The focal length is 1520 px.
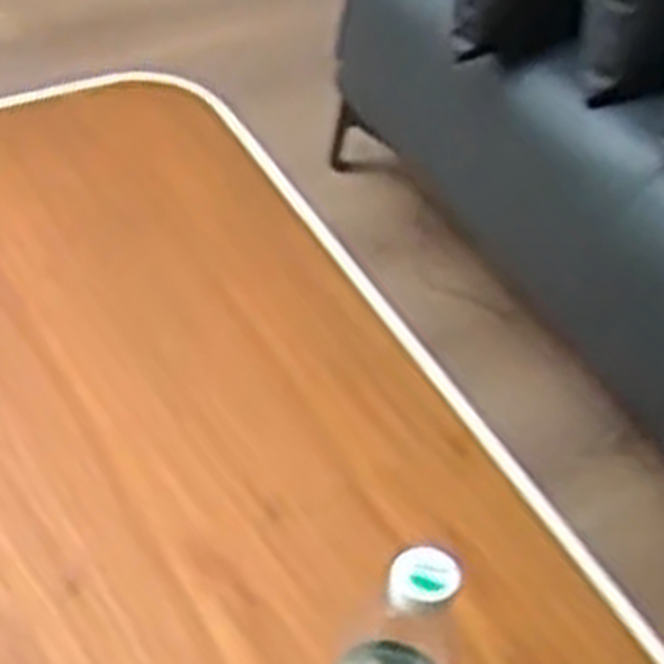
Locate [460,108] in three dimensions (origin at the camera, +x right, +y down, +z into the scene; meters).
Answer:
(0.151, -0.265, 1.809)

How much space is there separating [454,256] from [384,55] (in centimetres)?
34.2

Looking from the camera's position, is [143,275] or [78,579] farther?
[143,275]

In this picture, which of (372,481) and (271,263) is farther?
(271,263)

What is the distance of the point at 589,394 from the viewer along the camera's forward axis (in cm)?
193.7

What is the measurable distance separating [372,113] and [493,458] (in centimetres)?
95.9

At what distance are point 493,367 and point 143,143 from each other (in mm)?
826

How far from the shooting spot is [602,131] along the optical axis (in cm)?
168.5

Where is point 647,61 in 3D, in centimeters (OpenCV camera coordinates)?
(33.1, -28.6, 163.2)

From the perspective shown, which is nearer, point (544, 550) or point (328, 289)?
point (544, 550)

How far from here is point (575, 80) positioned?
5.569 ft

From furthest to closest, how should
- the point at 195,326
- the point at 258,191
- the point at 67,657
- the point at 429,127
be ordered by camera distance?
the point at 429,127
the point at 258,191
the point at 195,326
the point at 67,657

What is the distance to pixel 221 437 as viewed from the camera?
1129mm

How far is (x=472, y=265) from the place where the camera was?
2.12m

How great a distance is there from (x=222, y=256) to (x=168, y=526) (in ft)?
0.95

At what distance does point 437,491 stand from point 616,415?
83.7cm

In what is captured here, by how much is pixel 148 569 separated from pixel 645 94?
87.5 centimetres

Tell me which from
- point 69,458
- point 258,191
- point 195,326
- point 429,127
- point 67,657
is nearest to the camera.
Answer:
point 67,657

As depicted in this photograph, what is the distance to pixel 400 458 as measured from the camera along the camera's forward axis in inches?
44.34

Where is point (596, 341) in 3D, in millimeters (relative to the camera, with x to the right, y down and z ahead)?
(312, 11, 1836)

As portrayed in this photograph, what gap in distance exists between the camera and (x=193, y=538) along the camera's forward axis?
1055mm

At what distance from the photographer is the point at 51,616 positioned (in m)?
0.99

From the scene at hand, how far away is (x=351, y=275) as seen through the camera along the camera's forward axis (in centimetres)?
129.3
